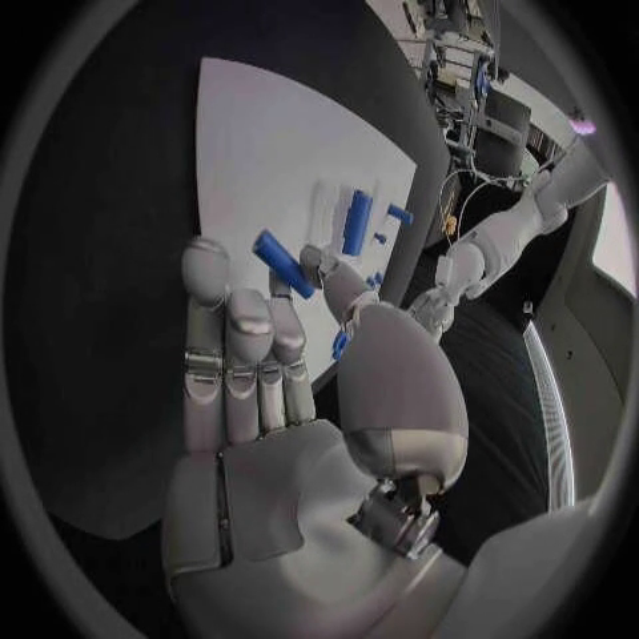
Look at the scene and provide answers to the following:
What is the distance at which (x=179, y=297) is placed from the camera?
11.9 cm

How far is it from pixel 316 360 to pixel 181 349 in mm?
250

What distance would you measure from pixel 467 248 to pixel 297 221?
0.350 m

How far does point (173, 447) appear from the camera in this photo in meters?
0.174

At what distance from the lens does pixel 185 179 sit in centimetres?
8.5

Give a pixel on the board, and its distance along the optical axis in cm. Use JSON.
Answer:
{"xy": [265, 148], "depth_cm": 10.9}

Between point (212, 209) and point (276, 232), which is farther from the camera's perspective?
point (276, 232)

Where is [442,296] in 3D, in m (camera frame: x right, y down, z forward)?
(0.276, -0.040, 0.327)

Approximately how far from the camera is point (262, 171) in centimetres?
11.7

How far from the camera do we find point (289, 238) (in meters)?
0.169

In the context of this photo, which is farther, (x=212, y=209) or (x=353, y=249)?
(x=353, y=249)

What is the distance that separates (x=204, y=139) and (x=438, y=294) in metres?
0.431

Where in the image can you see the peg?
(282, 264)

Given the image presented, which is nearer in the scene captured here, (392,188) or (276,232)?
(276,232)

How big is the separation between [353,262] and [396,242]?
20.0 cm

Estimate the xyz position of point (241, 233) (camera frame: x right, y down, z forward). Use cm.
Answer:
(-5.8, -5.5, 13.1)

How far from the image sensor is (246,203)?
0.122 metres

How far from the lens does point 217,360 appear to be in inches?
3.10

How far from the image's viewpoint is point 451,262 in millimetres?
292
